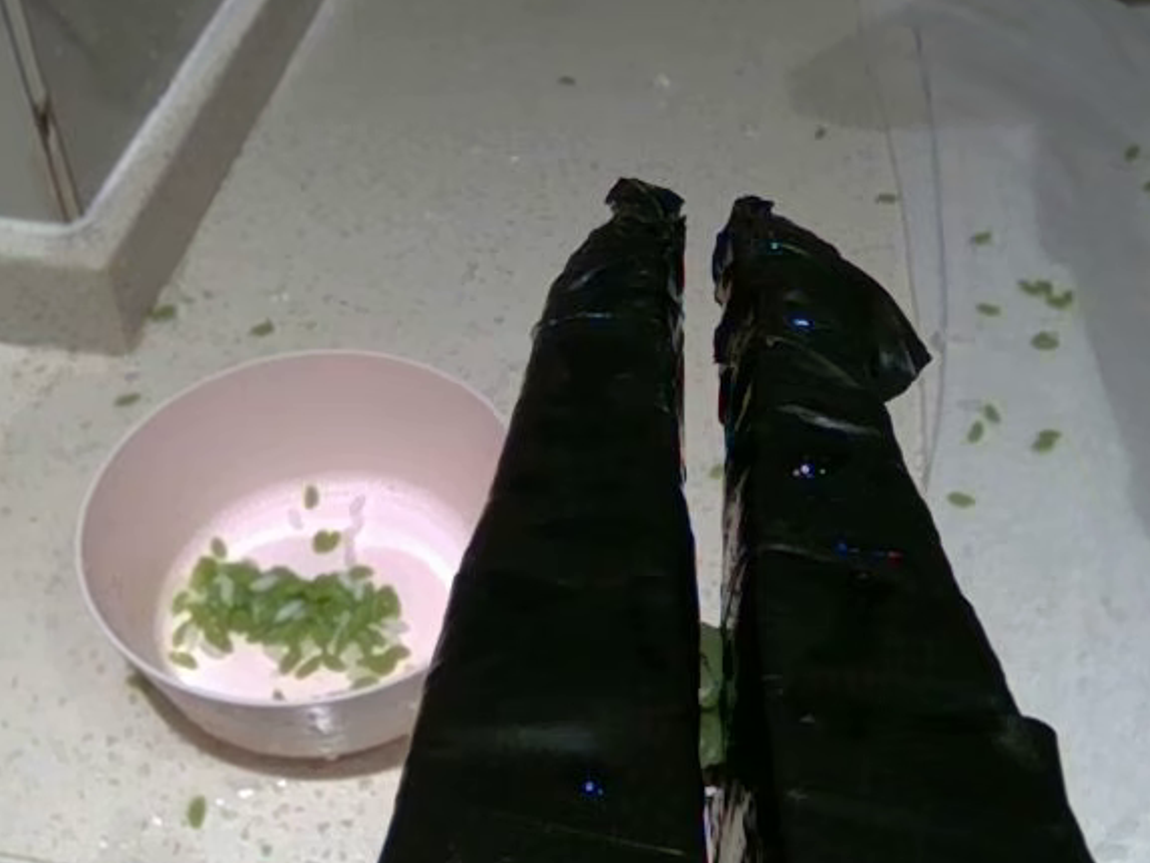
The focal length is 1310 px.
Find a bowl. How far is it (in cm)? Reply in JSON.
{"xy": [312, 462], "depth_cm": 40.3}
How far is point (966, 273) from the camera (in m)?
0.48
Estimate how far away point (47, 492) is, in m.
0.40
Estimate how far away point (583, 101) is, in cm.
56.6
